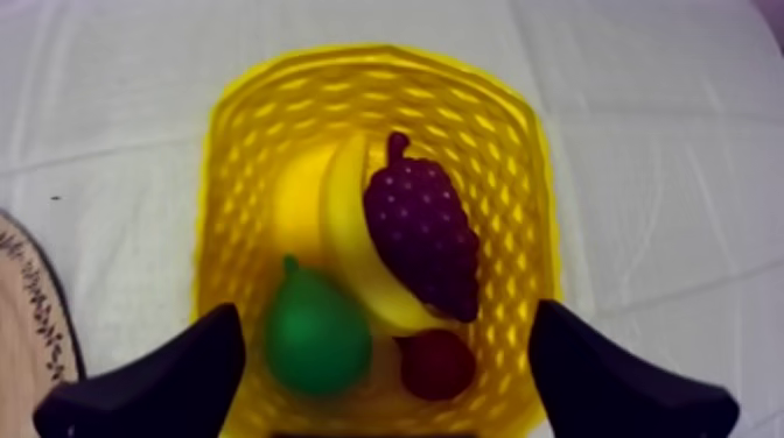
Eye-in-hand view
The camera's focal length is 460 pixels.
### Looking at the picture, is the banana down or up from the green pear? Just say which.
up

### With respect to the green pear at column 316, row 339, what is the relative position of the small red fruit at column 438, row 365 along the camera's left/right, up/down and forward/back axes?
right: 6.7 cm; down: 2.1 cm; forward: 2.3 cm

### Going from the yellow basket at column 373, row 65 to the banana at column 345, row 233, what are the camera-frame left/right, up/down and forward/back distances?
left: 1.9 cm; down: 9.6 cm; forward: 3.1 cm

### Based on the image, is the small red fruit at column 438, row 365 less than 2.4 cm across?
no

